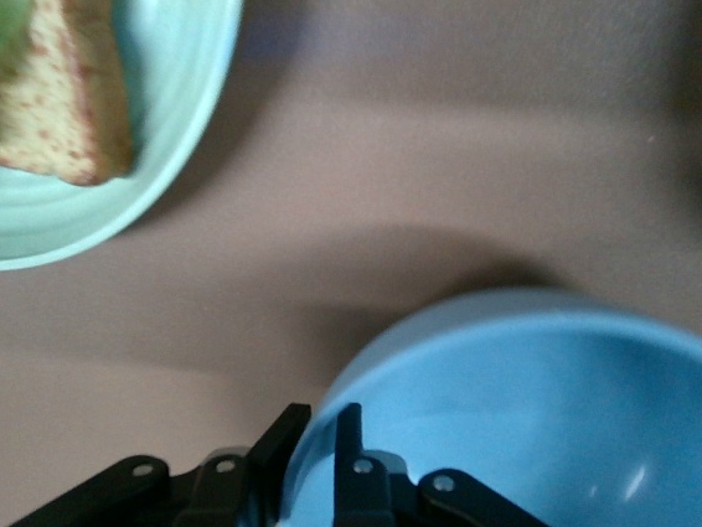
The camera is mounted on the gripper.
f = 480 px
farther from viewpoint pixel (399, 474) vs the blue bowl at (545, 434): the blue bowl at (545, 434)
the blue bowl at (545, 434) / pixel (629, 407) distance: 3.1cm
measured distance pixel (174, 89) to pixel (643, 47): 12.5cm
